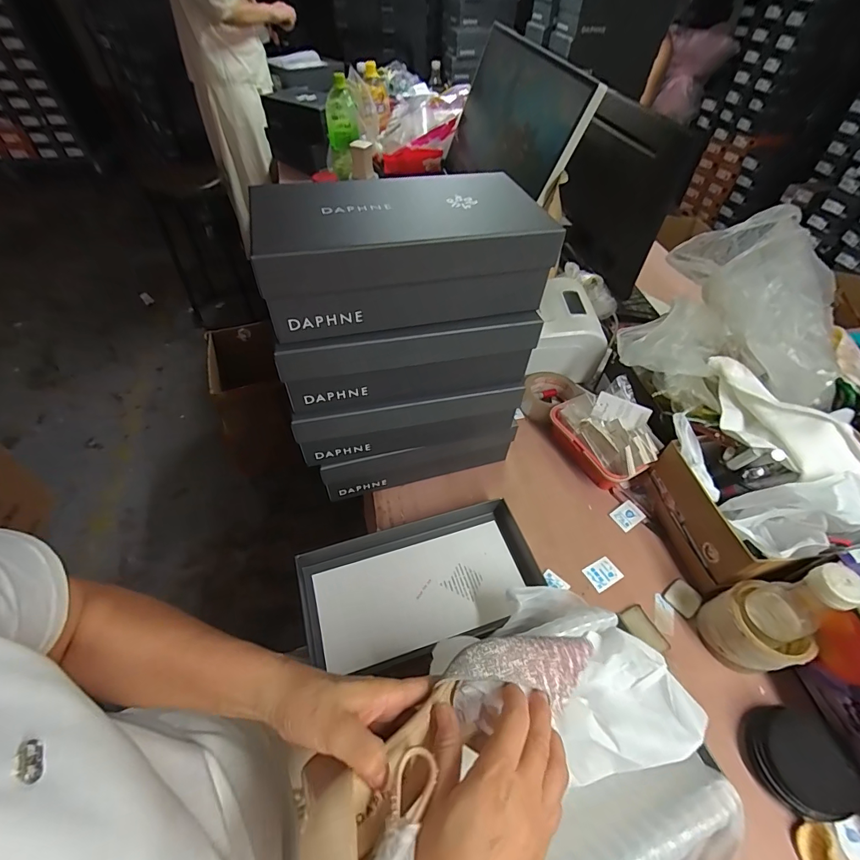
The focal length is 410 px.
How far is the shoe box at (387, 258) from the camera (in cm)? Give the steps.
Endpoints: (251, 263), (565, 236)
Real size ≈ 34.7 cm
Size in the image = √((565 − 251)² + (263 − 236)²) = 315 px
Depth = focal length × real size ÷ size in the image = 410 × 34.7 ÷ 315 = 45.2 cm
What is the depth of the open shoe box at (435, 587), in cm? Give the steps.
Endpoints: (306, 641), (543, 573)
Real size ≈ 32.7 cm
Size in the image = √((543 − 306)² + (641 − 573)²) = 247 px
Depth = focal length × real size ÷ size in the image = 410 × 32.7 ÷ 247 = 54.3 cm
